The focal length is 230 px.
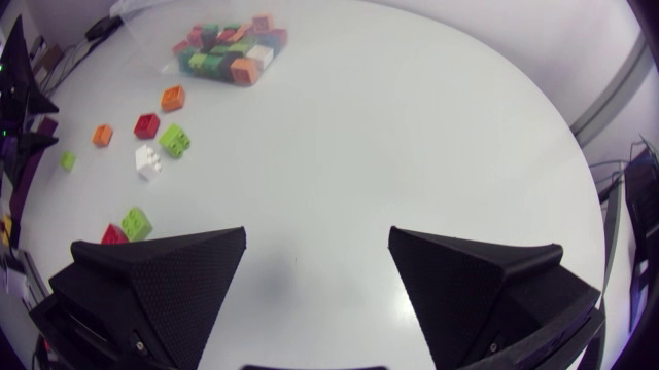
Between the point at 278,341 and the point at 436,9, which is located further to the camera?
the point at 436,9

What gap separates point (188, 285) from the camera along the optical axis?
6.2cm

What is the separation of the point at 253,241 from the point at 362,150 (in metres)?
0.158

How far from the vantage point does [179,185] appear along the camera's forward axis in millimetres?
246

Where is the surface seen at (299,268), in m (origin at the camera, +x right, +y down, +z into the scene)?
(-0.020, 0.092, 0.211)

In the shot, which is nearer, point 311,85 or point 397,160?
point 397,160

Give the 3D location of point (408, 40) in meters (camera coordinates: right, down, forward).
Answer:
(0.176, -0.266, 0.392)

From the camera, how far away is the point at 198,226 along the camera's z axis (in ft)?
0.740

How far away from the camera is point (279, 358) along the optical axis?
169 mm

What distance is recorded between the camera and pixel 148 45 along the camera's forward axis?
0.274 metres

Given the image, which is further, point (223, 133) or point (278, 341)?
point (223, 133)

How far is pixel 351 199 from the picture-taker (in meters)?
0.243

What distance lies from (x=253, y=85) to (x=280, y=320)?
0.303 metres

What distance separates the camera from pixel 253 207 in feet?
0.780

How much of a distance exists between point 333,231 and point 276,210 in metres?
0.062

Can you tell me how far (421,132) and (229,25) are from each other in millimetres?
273

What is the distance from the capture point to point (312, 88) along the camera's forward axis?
1.033ft

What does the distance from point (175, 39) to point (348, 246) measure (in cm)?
35.5

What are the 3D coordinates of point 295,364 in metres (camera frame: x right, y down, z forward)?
(-0.024, 0.181, 0.166)

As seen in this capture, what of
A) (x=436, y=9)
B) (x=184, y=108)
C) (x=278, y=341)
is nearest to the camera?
(x=278, y=341)

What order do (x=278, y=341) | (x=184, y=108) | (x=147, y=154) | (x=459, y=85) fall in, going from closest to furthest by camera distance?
(x=278, y=341) → (x=147, y=154) → (x=184, y=108) → (x=459, y=85)

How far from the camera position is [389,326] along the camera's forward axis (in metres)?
0.184

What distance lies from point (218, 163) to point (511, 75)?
0.626m
